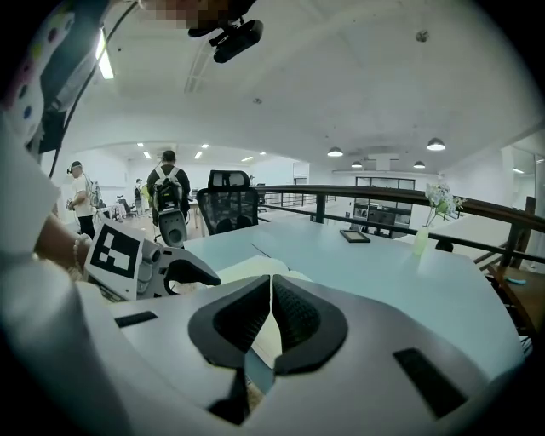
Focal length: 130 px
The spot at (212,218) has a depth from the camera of 89.0 cm.
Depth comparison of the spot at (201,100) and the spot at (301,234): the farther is the spot at (201,100).
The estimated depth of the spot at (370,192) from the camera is 67.0 cm.
